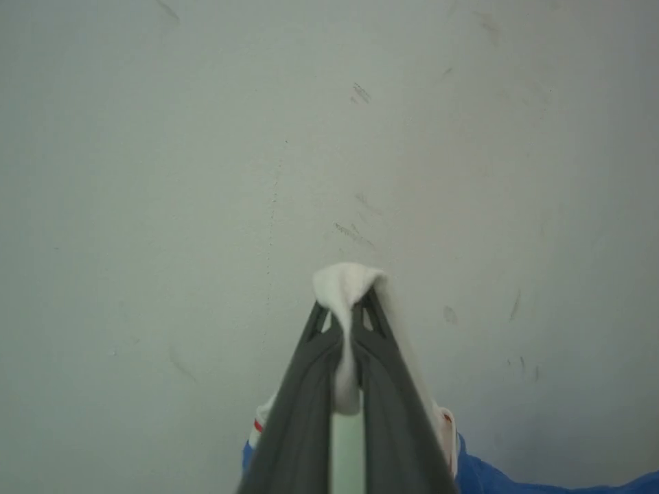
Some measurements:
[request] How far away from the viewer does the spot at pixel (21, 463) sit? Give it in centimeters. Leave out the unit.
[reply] 23.5
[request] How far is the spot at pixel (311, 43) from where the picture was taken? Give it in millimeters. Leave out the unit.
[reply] 218
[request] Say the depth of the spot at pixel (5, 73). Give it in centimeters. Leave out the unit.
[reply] 21.8
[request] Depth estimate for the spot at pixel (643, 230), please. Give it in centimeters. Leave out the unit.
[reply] 27.1
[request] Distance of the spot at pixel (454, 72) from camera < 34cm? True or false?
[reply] true
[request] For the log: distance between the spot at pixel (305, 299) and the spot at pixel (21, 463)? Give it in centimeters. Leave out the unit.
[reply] 21.9
